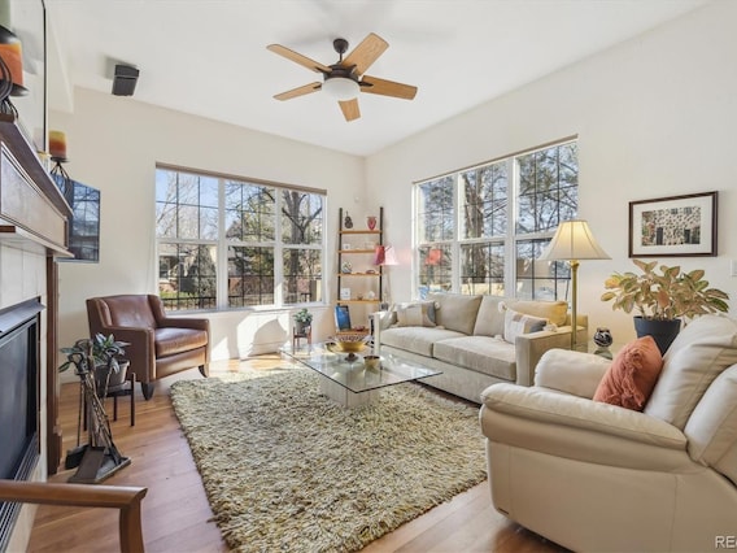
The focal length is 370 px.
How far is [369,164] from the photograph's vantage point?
5.72 metres

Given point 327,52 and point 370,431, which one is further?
point 327,52

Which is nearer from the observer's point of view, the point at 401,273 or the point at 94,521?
the point at 94,521

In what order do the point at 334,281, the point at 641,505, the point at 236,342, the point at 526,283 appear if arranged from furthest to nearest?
the point at 334,281 > the point at 236,342 > the point at 526,283 > the point at 641,505

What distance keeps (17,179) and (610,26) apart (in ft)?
11.5

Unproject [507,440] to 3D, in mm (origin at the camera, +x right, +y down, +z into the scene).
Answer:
(556, 651, 1453)

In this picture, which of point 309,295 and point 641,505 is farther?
point 309,295

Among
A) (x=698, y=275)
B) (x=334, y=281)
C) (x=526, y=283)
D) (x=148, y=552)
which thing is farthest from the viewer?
(x=334, y=281)

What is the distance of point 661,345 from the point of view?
2263mm

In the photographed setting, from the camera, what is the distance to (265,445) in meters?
2.25

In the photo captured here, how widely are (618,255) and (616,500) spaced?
2225 mm

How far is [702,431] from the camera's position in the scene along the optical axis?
1101mm

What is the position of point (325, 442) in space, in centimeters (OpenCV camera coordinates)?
(-26, 101, 228)

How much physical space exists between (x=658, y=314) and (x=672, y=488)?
5.07 feet

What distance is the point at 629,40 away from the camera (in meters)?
2.77

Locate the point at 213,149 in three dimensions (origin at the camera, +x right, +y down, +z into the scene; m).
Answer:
(-1.82, -1.49, 4.47)

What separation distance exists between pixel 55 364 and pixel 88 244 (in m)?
1.38

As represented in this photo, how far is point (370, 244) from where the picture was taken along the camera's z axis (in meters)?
5.56

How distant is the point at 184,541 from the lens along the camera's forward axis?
1.52m

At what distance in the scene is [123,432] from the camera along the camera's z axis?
8.32 feet

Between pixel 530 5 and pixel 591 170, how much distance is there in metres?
1.36

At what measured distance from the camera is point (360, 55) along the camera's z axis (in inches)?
97.0

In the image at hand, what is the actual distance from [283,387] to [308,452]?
1.22 meters
